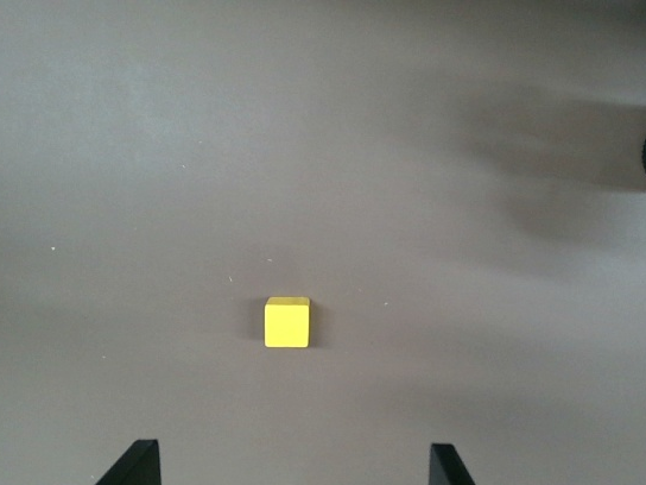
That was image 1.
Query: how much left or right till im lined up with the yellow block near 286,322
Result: Left: 1.3 inches
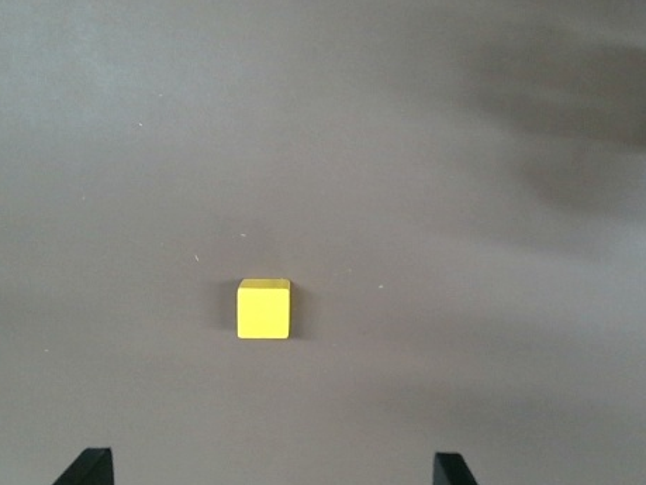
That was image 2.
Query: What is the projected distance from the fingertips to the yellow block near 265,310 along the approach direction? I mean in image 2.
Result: Approx. 14.1 inches
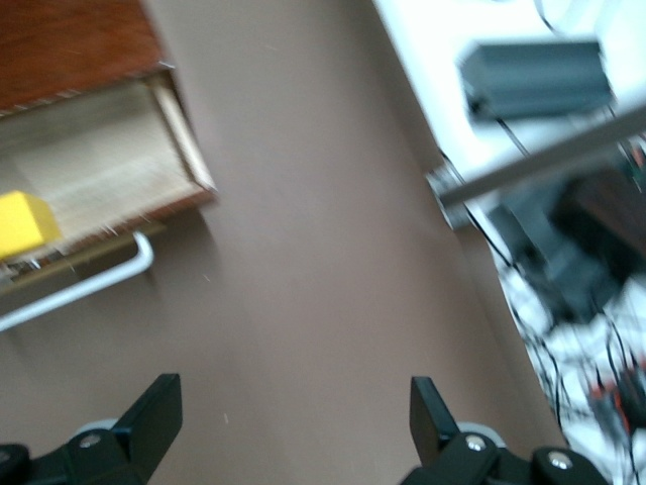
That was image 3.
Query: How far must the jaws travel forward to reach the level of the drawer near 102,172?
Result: Approx. 10.3 inches
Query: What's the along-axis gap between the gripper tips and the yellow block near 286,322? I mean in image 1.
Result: Approx. 14.1 inches
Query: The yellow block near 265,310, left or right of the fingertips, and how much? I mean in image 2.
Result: Left: 1.3 inches
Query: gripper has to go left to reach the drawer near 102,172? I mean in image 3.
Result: Yes
